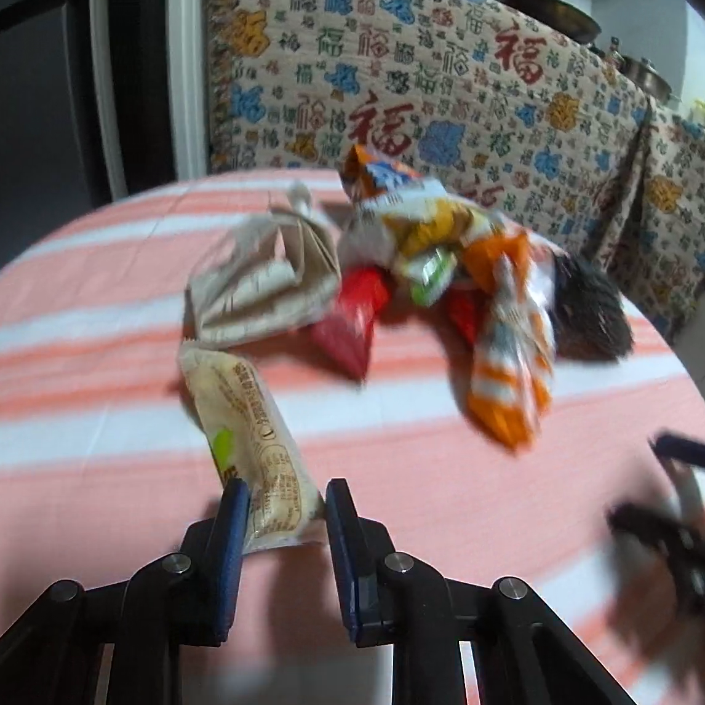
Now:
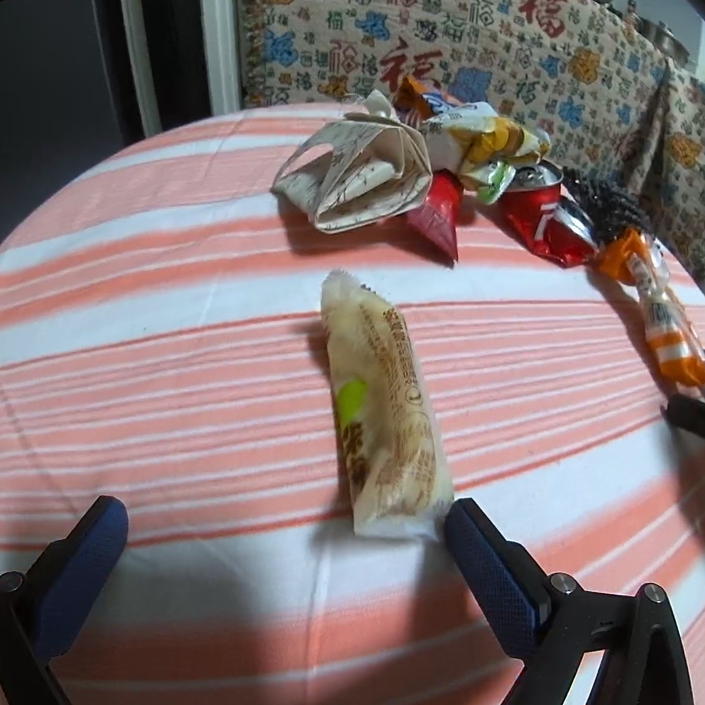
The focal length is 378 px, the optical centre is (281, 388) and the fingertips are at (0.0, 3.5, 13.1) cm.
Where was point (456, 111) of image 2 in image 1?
[400, 192]
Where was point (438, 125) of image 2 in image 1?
[371, 213]
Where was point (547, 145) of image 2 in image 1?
[511, 213]
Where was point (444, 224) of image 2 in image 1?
[357, 335]
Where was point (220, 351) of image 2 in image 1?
[101, 487]
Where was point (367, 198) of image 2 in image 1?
[266, 305]
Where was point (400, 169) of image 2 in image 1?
[299, 273]
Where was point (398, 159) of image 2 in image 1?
[298, 261]
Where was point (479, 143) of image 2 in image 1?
[415, 233]
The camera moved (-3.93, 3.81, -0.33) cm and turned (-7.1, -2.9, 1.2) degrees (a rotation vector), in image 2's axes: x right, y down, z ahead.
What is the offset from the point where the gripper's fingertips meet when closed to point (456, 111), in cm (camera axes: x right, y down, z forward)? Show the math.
Match in image 1: (400, 192)
Lens distortion: too large to triangulate
Estimated depth ≈ 16.3 cm
Right of the camera ≈ 10.5 cm
Down from the camera ≈ -16.6 cm
From the fingertips = (right, down, depth) - fingertips = (10.5, -16.6, 16.3) - (0.0, 3.5, 13.1) = (10.5, -20.1, 3.2) cm
Is that point where the fingertips would close? no
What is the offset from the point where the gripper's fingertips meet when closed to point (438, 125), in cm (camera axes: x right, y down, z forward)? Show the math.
Match in image 1: (371, 213)
Lens distortion: too large to triangulate
Estimated depth ≈ 16.2 cm
Right of the camera ≈ 8.9 cm
Down from the camera ≈ -14.9 cm
From the fingertips = (right, down, depth) - fingertips = (8.9, -14.9, 16.2) - (0.0, 3.5, 13.1) = (8.9, -18.4, 3.1) cm
Is that point where the fingertips would close? no
